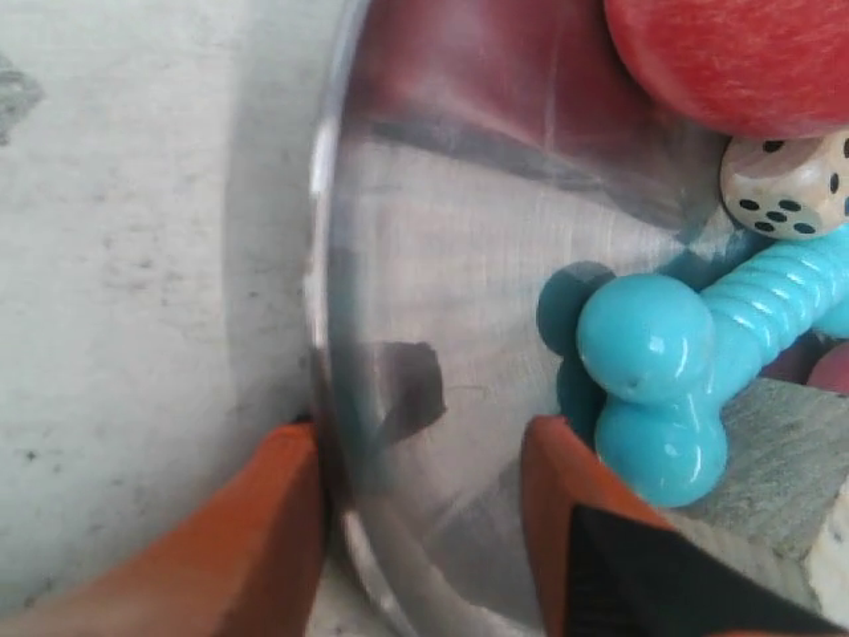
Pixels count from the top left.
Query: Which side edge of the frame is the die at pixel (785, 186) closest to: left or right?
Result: Right.
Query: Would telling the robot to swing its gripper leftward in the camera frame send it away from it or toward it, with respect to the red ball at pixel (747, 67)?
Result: Away from it.
